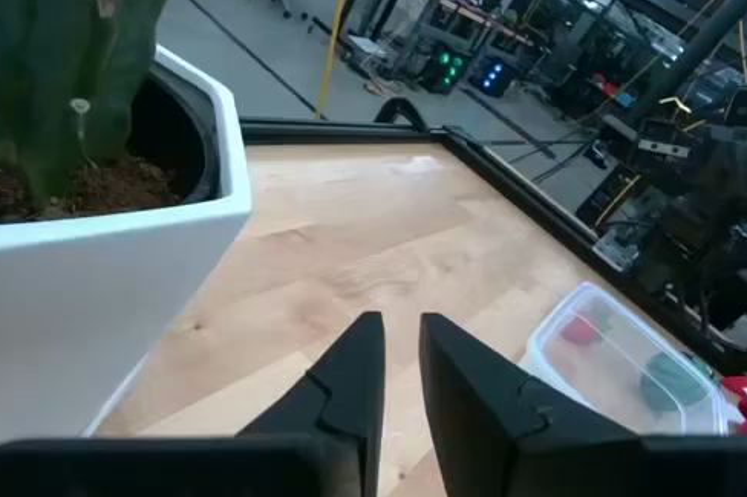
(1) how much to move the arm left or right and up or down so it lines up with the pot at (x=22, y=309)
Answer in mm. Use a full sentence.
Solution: To aim the arm at the pot at (x=22, y=309), jog it 84 millimetres to the left and 7 millimetres up.
